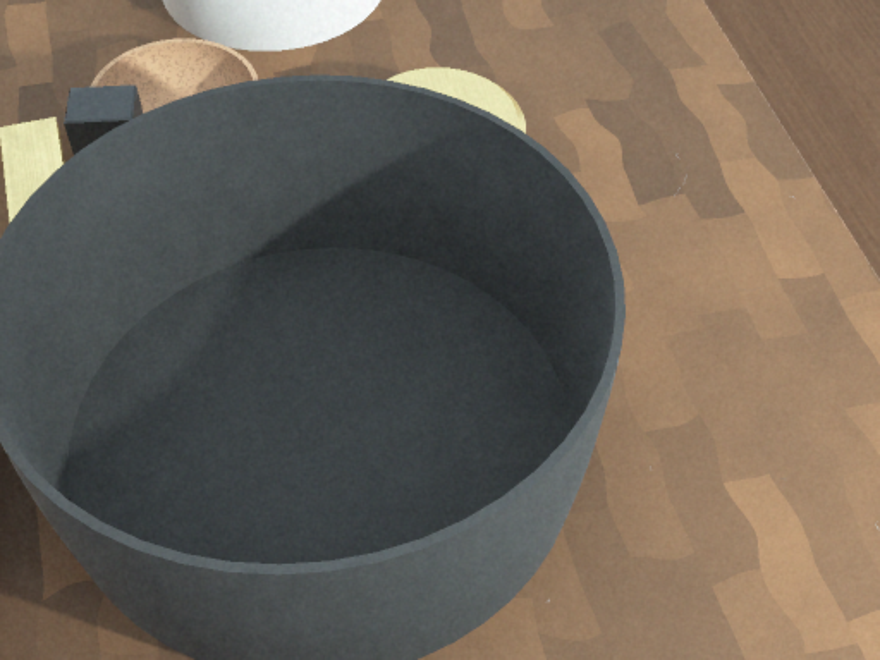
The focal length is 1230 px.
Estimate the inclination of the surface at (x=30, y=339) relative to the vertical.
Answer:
4 degrees
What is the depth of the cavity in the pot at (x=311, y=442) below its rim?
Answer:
0.094m
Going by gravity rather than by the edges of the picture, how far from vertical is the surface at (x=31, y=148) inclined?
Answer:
90 degrees
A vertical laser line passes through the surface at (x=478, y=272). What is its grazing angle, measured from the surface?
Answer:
7 degrees
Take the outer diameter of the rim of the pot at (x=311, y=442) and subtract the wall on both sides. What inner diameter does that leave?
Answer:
0.223m
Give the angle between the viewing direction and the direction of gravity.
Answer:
39 degrees
